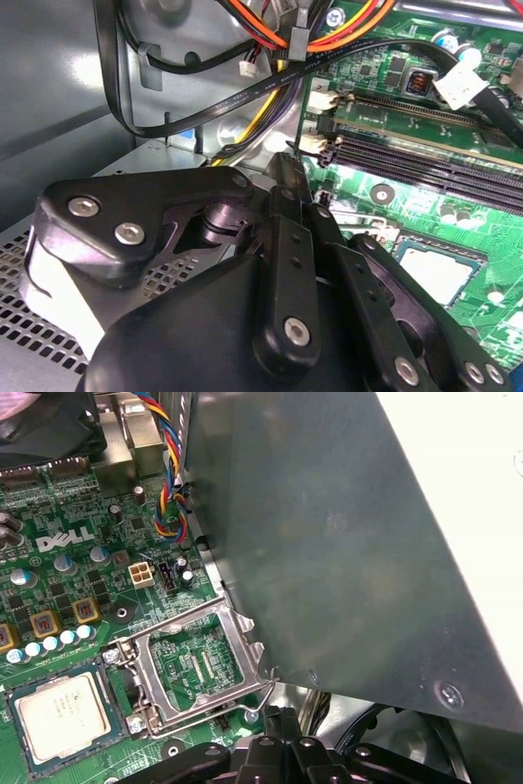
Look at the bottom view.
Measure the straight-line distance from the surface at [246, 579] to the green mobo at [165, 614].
Best guess: 52 mm.
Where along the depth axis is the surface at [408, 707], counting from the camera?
The depth is 75 mm.
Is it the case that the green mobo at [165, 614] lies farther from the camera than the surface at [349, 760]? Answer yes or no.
yes
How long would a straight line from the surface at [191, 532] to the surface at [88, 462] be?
My estimate is 65 mm.
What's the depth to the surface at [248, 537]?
It's 131 mm away.
